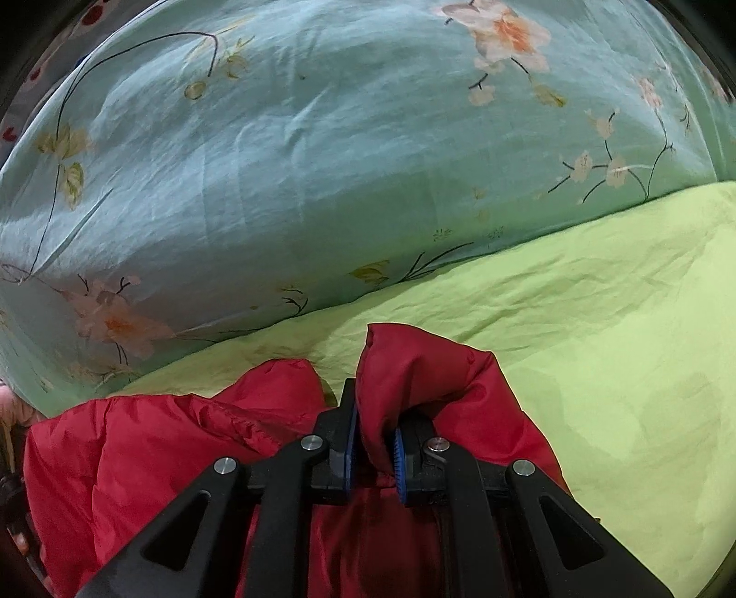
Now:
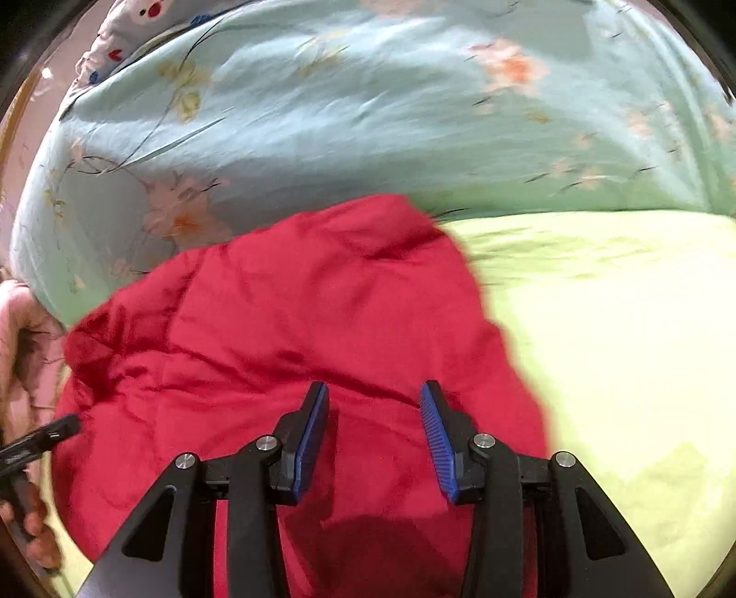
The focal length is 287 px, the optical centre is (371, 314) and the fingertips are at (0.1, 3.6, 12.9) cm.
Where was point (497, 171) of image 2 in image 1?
[511, 186]
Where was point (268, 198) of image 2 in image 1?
[195, 287]
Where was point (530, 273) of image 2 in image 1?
[567, 322]
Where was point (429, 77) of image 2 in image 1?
[390, 57]
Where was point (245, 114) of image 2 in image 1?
[134, 177]
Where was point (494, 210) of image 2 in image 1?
[509, 239]
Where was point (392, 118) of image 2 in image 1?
[341, 132]
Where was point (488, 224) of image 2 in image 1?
[506, 263]
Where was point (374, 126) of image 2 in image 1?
[315, 151]
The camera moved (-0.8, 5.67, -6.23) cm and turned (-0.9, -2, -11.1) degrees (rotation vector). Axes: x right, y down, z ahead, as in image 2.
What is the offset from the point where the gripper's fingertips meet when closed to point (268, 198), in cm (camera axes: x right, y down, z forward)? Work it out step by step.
Same point in image 1: (195, 287)
Lens distortion: too large to triangulate
Depth by eye ≈ 20.4 cm
Right of the camera ≈ -8.2 cm
Down from the camera ≈ -9.2 cm
From the fingertips = (right, down, depth) − fingertips = (-8.2, -9.2, 20.4) − (0.1, 3.6, 12.9) = (-8.3, -12.8, 7.5) cm
Between the fingers? no
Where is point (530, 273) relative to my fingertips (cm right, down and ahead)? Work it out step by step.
Same point in image 1: (567, 322)
Lens distortion: too large to triangulate
Depth by eye ≈ 19.2 cm
Right of the camera ≈ 12.1 cm
Down from the camera ≈ -3.0 cm
From the fingertips = (right, down, depth) − fingertips = (12.1, -3.0, 19.2) − (0.1, 3.6, 12.9) = (12.0, -6.6, 6.3) cm
Between the fingers? no
